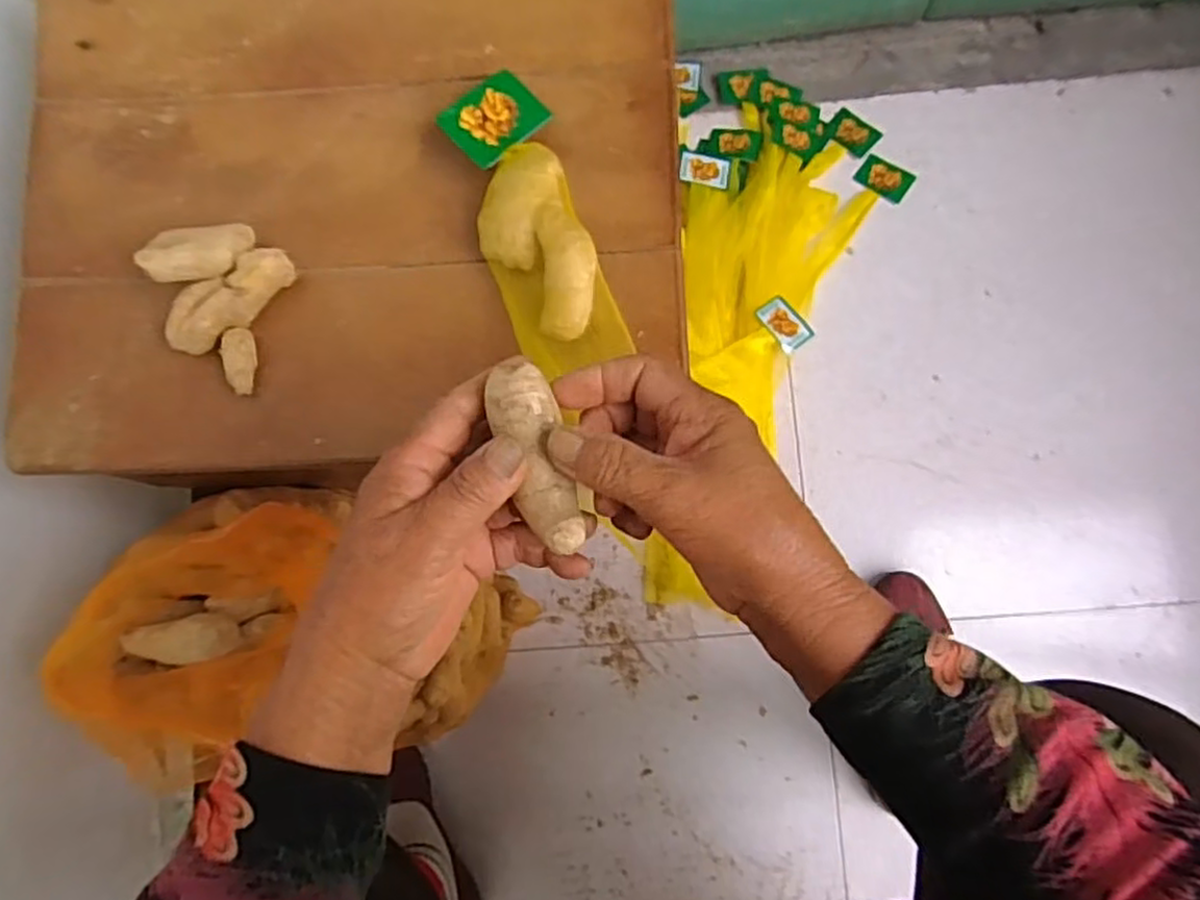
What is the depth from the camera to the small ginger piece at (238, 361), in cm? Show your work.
Edges: (235, 328), (243, 396)
Physical size across the view ≈ 4.0 cm
Size in the image = √((243 − 235)² + (396 − 328)²) = 68 px
Focal length ≈ 740 px
Distance = focal length × physical size ÷ size in the image = 740 × 4.0 ÷ 68 = 43.5 cm
